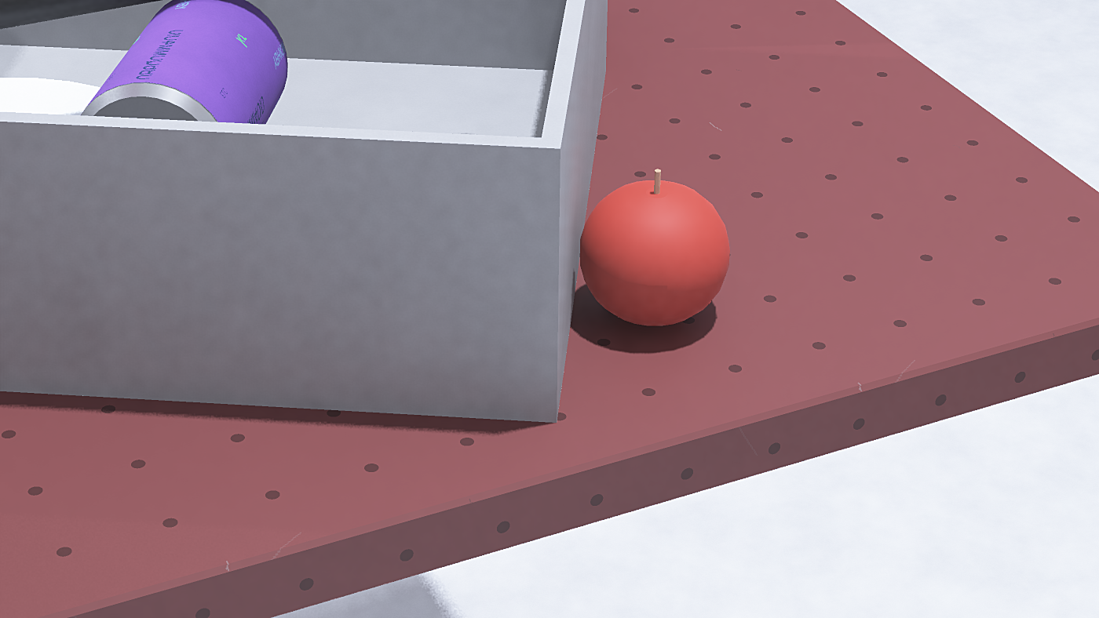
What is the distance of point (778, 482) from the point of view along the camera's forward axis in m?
2.062

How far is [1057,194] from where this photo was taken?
1.016 meters

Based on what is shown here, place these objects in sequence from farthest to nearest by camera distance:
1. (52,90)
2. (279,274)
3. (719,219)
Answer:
(52,90) > (719,219) > (279,274)

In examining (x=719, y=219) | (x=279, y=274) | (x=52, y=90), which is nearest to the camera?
(x=279, y=274)

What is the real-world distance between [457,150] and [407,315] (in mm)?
74

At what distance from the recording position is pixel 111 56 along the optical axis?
111.8 cm

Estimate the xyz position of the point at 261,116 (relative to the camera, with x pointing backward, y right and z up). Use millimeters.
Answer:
(-953, -122, 82)

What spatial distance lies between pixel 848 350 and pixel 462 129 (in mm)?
241

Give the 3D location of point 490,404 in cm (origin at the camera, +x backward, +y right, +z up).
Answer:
(-86.1, -2.3, -3.7)

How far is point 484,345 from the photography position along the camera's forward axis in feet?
2.779

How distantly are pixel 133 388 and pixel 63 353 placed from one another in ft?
0.097

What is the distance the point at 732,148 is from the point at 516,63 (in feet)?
0.416

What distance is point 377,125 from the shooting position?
1058 mm

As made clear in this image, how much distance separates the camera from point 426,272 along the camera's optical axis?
83.1 centimetres

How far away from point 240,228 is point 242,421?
8.1 cm

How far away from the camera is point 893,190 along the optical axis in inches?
40.06

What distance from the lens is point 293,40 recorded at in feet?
3.648

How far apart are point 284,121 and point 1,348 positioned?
0.778 feet

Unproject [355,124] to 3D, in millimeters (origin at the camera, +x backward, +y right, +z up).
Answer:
(-1060, -92, 87)

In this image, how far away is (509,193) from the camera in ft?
2.658

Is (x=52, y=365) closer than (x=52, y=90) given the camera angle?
Yes

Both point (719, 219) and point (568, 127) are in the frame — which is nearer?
point (568, 127)
